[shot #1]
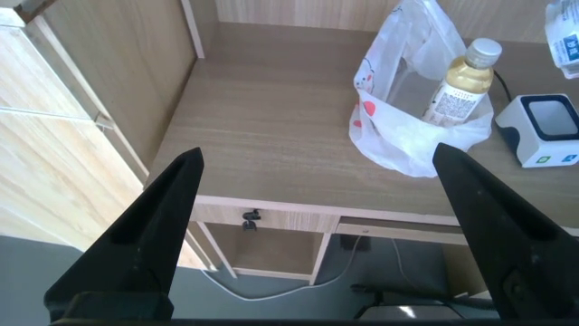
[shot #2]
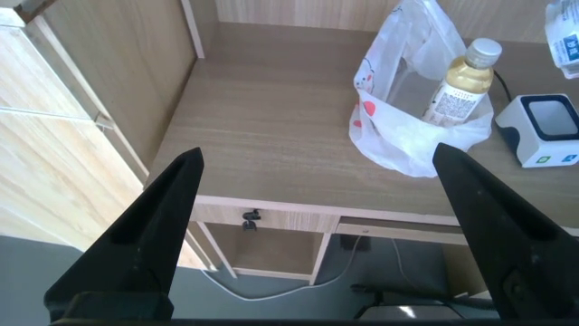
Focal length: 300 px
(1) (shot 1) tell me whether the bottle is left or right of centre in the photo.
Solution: right
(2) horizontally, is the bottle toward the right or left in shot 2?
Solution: right
